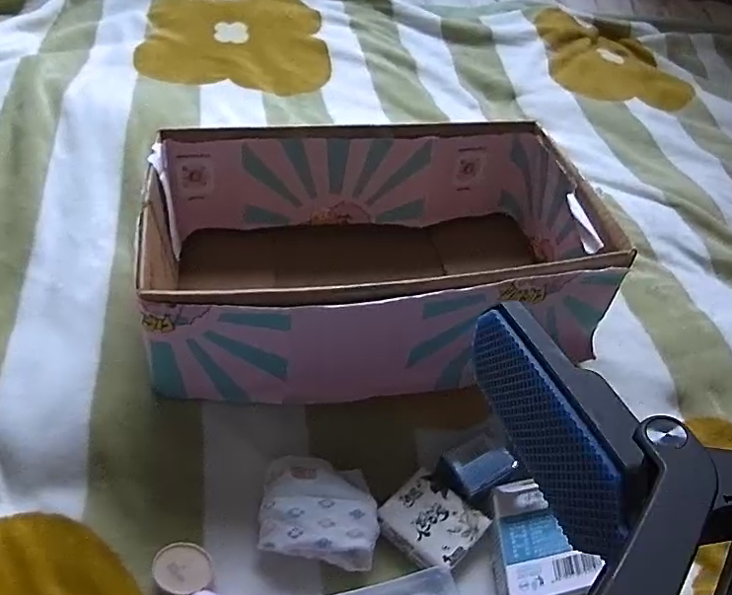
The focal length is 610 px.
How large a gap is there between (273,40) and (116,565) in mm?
618

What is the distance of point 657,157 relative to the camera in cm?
65.9

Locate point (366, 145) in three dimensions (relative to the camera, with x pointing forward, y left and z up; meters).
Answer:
(0.461, -0.001, 0.116)

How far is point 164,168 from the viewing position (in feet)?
1.336

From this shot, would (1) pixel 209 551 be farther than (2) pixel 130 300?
No

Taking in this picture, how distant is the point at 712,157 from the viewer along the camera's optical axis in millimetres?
662

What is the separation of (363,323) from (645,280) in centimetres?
29.9

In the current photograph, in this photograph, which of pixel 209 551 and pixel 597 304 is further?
pixel 597 304

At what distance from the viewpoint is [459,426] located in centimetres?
41.7

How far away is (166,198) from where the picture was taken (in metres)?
0.405

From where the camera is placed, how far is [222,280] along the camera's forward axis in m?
0.453

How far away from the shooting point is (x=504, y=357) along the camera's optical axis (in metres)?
0.112

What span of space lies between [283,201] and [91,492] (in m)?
0.266

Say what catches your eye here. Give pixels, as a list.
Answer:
- pink cardboard box (378, 277)

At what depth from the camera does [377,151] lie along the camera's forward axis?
46.5 centimetres

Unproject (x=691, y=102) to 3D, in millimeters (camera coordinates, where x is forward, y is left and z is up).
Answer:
(742, -471, 231)

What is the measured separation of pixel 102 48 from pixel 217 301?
1.633 ft

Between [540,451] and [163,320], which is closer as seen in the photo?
[540,451]
